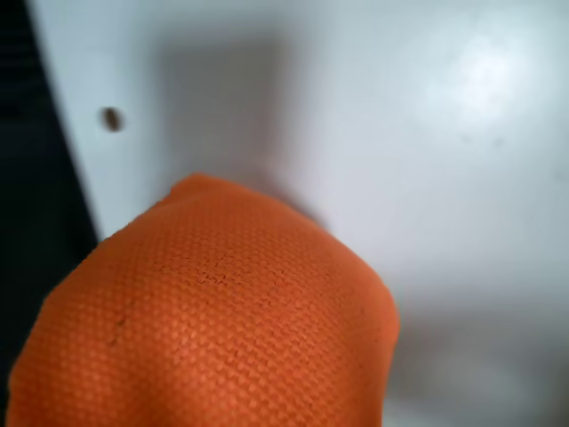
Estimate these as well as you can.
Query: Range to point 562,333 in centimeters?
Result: Around 12 cm.
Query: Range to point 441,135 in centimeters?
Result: Around 10 cm.
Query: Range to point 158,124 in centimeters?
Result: Around 11 cm.
